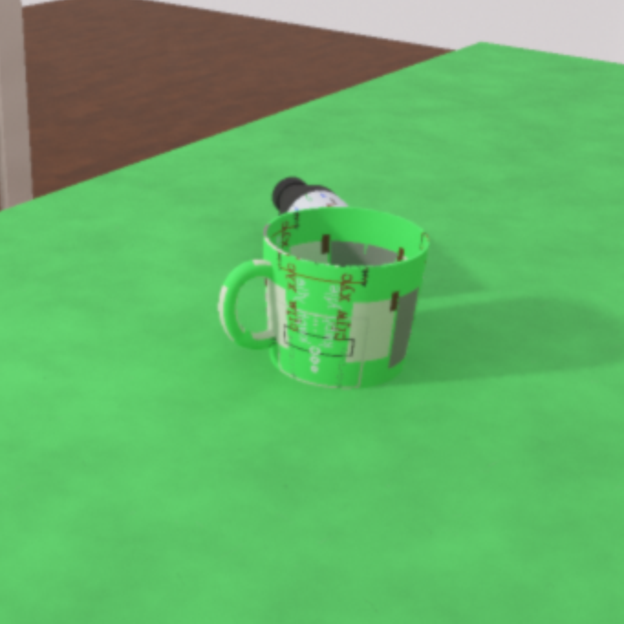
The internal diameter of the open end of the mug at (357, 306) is 9.2 centimeters.
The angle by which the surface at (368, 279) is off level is 87 degrees.
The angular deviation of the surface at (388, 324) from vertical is 6 degrees.
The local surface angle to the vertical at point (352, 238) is 4 degrees.
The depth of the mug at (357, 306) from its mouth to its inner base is 7.4 centimeters.
